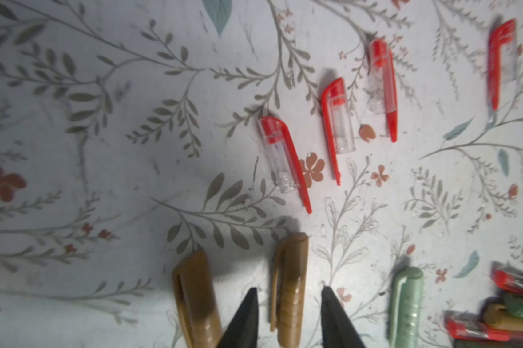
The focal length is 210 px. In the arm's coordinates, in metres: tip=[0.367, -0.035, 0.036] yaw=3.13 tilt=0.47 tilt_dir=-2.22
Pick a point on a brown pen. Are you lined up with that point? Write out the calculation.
Brown pen: pixel (291, 252)
Spot straight below the gripper: (281, 283)
Gap right in the image: about 0.005 m
Gap up in the image: about 0.016 m
Image right, in the arm's axes = (cos(yaw), sin(yaw)) = (cos(3.13), sin(3.13)) = (-1.000, 0.012)
Image up, in the arm's axes = (-sin(yaw), cos(yaw)) = (-0.012, -1.000)
Move = gap right * image right + gap up * image up = 0.005 * (-1.000, 0.012) + 0.016 * (-0.012, -1.000) = (-0.005, -0.016) m
Goal = tip + move = (0.367, -0.035) + (-0.005, -0.016) = (0.362, -0.051) m
Length of the move = sqrt((-0.005)^2 + (-0.016)^2) = 0.017 m
Lined up (within 0.02 m)? 0.017 < 0.02, so yes
